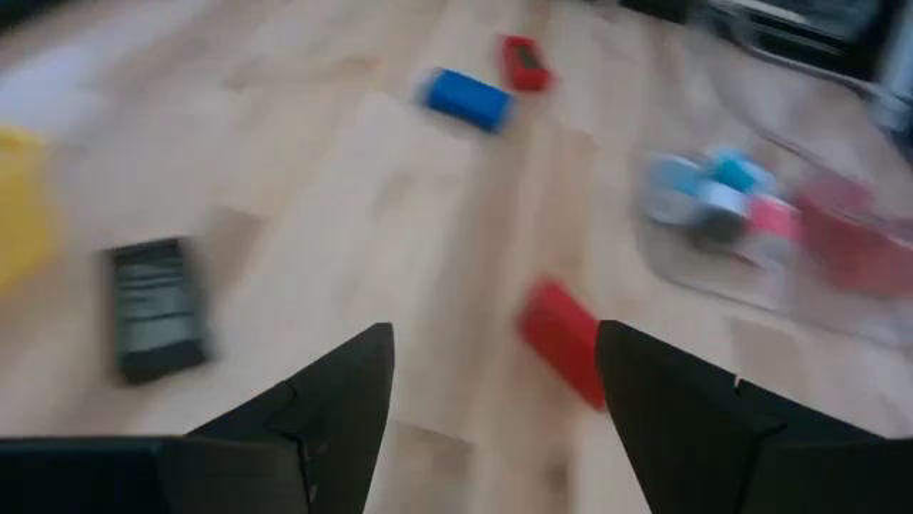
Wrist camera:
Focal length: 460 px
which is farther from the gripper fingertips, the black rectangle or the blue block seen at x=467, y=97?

blue block

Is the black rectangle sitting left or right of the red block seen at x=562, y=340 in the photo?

left

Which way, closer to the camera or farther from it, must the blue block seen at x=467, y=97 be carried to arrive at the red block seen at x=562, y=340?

closer

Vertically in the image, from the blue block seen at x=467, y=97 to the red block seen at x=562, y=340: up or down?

down

